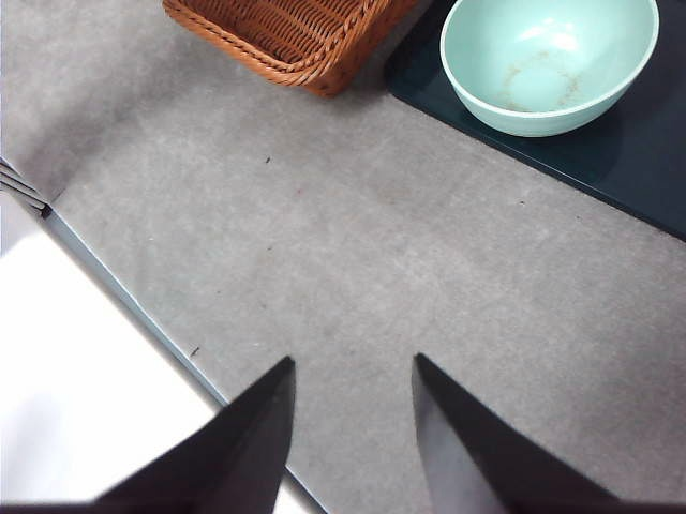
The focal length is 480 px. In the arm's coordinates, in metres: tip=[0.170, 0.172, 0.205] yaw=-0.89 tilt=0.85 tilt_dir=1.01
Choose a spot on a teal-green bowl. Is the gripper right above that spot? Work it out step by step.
Teal-green bowl: pixel (534, 66)
Where the gripper would land: (456, 429)
Offset right in the image ≈ 0.073 m
Offset up in the image ≈ 0.239 m
Image right, in the arm's axes = (cos(yaw), sin(yaw)) = (cos(-0.89), sin(-0.89)) = (0.629, -0.777)
Image up, in the arm's axes = (-sin(yaw), cos(yaw)) = (0.777, 0.629)
Move = offset right × image right + offset up × image up = 0.073 × (0.629, -0.777) + 0.239 × (0.777, 0.629) = (0.232, 0.094) m
Goal = tip + move = (0.170, 0.172) + (0.232, 0.094) = (0.402, 0.266) m
Distance to move = √(0.232² + 0.094²) = 0.250 m
Lined up (within 0.02 m)? 0.250 ≥ 0.02, so no
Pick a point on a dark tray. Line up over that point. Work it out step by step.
Dark tray: pixel (625, 160)
Where the gripper would land: (456, 429)
Offset right in the image ≈ 0.116 m
Offset up in the image ≈ 0.157 m
Image right, in the arm's axes = (cos(yaw), sin(yaw)) = (cos(-0.89), sin(-0.89)) = (0.629, -0.777)
Image up, in the arm's axes = (-sin(yaw), cos(yaw)) = (0.777, 0.629)
Move = offset right × image right + offset up × image up = 0.116 × (0.629, -0.777) + 0.157 × (0.777, 0.629) = (0.195, 0.009) m
Goal = tip + move = (0.170, 0.172) + (0.195, 0.009) = (0.365, 0.181) m
Distance to move = √(0.195² + 0.009²) = 0.195 m
Lined up before the move (within 0.02 m)? 0.195 ≥ 0.02, so no
